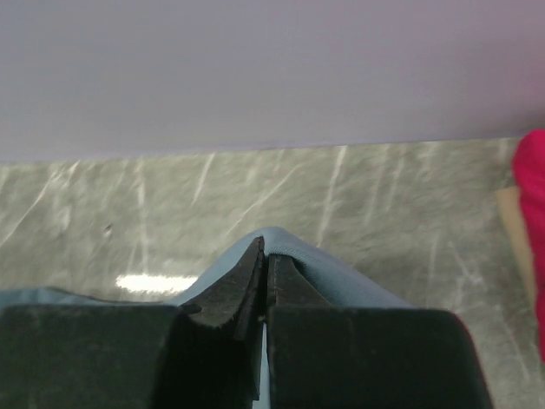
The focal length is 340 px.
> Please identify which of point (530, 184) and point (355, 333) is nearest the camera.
point (355, 333)
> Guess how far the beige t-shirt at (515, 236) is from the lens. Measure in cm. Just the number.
30.8
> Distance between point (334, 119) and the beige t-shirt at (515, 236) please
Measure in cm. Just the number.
20.1
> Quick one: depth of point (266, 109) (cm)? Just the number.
30.8
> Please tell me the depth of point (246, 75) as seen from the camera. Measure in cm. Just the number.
25.8
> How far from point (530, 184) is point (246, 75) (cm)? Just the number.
26.2
